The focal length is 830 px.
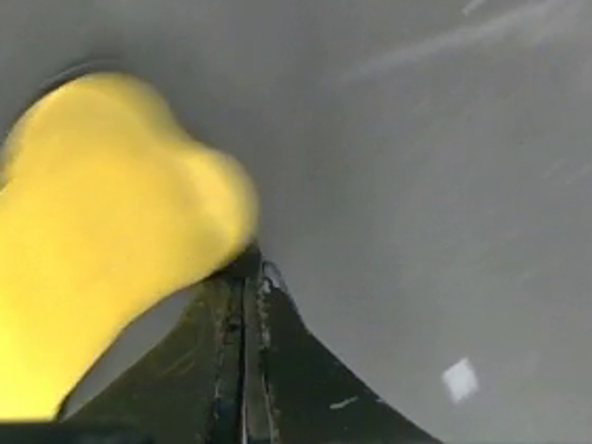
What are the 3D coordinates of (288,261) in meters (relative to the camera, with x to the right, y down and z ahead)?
(-0.002, 0.007, 0.154)

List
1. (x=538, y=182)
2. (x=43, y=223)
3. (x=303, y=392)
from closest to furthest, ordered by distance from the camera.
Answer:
(x=303, y=392) < (x=43, y=223) < (x=538, y=182)

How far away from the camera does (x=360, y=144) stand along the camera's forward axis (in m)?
0.148

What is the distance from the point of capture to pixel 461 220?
155mm

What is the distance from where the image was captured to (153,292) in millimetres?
134

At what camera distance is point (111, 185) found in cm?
12.9

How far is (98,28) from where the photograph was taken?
0.136 m

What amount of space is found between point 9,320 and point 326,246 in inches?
2.27

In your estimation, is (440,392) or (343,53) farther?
(440,392)

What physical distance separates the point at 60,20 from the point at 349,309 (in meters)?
0.075

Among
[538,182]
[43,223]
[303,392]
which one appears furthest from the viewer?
[538,182]

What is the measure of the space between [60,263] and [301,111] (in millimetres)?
49

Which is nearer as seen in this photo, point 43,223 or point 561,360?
point 43,223

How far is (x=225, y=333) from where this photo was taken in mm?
113

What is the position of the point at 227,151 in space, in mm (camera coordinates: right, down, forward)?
(-12, -13, 146)

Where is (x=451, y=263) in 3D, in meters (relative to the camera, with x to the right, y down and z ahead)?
(0.029, 0.008, 0.158)

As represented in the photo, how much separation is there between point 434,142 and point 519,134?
0.050 feet

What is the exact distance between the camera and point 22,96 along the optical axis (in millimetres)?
139

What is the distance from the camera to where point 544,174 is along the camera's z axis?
0.504 ft

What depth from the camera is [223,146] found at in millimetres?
146

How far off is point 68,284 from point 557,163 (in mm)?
89

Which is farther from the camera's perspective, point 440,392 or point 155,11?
point 440,392

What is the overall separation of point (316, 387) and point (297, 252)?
0.062m
